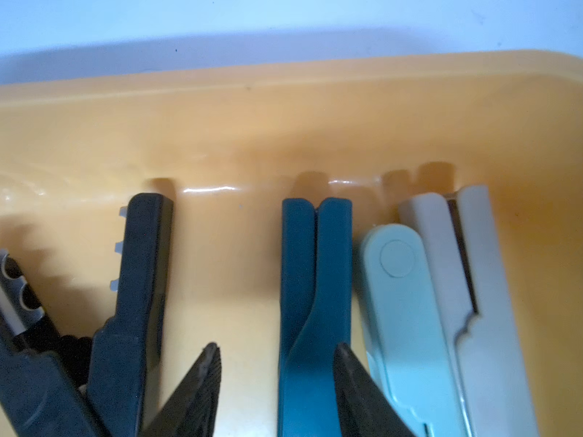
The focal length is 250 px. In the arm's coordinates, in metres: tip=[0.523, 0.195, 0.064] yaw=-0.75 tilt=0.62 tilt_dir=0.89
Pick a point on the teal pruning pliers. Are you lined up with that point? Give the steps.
Teal pruning pliers: pixel (315, 284)
Spot straight below the gripper: (280, 342)
Gap right in the image ≈ 0.016 m
Gap up in the image ≈ 0.023 m
Image right, in the arm's axes = (cos(yaw), sin(yaw)) = (cos(-0.75), sin(-0.75)) = (0.732, -0.682)
Image up, in the arm's axes = (-sin(yaw), cos(yaw)) = (0.682, 0.732)
Move = gap right × image right + gap up × image up = 0.016 × (0.732, -0.682) + 0.023 × (0.682, 0.732) = (0.027, 0.006) m
Target = tip + move = (0.523, 0.195) + (0.027, 0.006) = (0.550, 0.201) m
Length of the move = √(0.027² + 0.006²) = 0.028 m
Lined up (within 0.02 m)? 0.028 ≥ 0.02, so no
